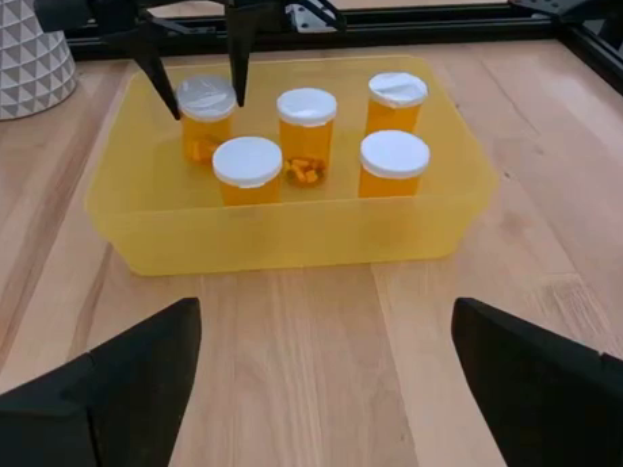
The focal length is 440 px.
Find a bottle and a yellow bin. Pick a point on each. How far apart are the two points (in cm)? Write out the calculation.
Bottle: pixel (394, 150), depth ≈ 28.3 cm
Yellow bin: pixel (178, 234), depth ≈ 26.8 cm
Difference in the image plane ≈ 14.7 cm
Depth difference = 28.3 - 26.8 = 1.5 cm
Distance = √(difference in the image plane² + depth difference²) = √(14.7² + 1.5²) = 14.8 cm
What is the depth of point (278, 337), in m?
0.269
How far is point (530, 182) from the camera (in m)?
0.362
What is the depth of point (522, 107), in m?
0.440
